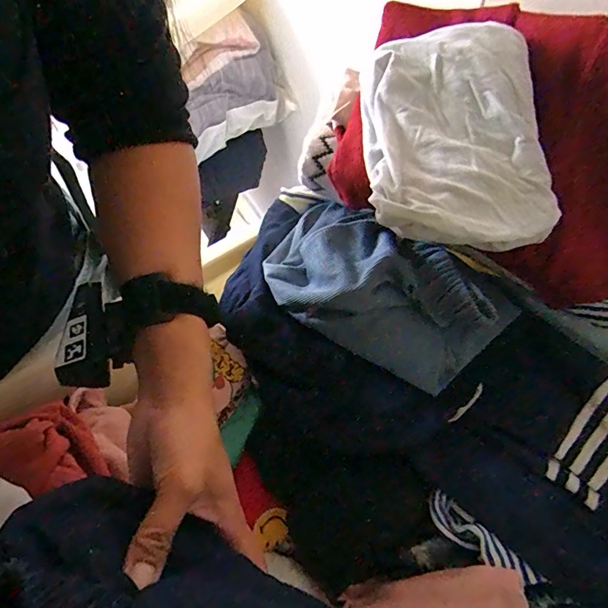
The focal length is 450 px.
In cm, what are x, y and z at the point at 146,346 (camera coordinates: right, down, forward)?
(-9.9, 2.6, 28.3)

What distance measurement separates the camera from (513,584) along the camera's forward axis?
319mm

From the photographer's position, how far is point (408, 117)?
34.4 cm

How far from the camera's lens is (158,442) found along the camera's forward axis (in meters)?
0.25

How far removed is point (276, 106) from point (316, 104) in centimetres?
11.0

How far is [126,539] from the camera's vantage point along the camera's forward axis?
22.5cm

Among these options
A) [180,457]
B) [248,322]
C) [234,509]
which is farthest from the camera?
[248,322]

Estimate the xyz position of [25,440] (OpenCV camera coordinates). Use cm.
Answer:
(-22.7, 11.1, 36.9)

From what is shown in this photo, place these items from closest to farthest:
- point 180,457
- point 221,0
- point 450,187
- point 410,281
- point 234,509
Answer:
point 180,457 < point 234,509 < point 450,187 < point 410,281 < point 221,0

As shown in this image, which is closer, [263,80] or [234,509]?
[234,509]

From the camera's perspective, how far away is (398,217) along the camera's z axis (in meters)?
0.31

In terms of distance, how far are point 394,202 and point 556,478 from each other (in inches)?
10.26

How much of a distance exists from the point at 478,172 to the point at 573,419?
22.5 centimetres

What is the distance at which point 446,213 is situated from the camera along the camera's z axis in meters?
0.30

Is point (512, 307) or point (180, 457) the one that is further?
point (512, 307)

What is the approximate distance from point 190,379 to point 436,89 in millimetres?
285

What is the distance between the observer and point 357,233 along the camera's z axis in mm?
408

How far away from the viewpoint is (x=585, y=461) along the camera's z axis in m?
0.37

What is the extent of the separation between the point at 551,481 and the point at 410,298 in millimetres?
184

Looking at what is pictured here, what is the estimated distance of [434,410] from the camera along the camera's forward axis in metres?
0.40

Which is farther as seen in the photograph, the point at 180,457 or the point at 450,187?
the point at 450,187

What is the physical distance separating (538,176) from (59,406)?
437 millimetres

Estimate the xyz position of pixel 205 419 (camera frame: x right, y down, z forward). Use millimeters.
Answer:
(-58, 68, 265)
